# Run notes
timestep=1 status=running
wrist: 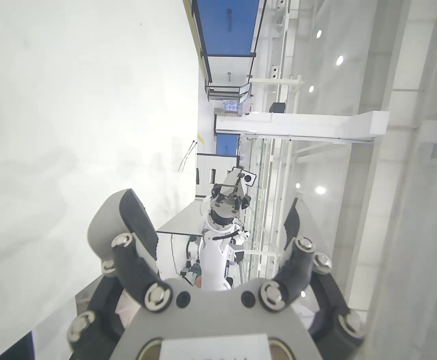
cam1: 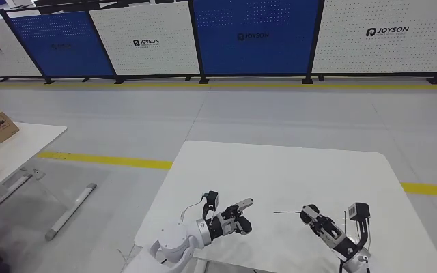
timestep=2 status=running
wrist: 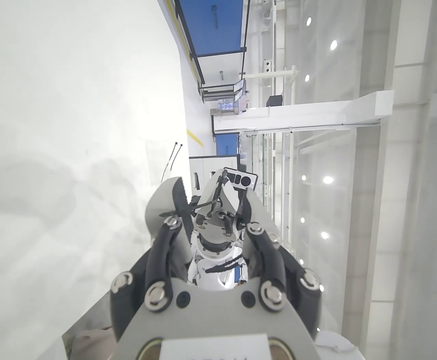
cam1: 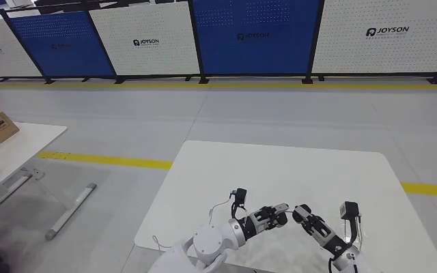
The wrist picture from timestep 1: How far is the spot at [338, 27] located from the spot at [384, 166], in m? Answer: Approx. 3.45 meters
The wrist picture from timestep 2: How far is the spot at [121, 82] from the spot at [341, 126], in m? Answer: Approx. 4.22 meters
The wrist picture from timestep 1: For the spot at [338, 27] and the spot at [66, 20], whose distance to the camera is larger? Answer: The spot at [338, 27]
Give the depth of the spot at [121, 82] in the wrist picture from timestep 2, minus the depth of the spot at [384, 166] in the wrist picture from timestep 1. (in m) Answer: -2.27 meters
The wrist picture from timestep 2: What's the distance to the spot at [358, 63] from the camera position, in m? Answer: Approx. 2.72 meters
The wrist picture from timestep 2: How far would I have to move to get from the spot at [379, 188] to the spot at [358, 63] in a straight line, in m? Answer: Approx. 2.32 meters
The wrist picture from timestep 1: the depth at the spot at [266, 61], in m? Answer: Approx. 4.65 meters
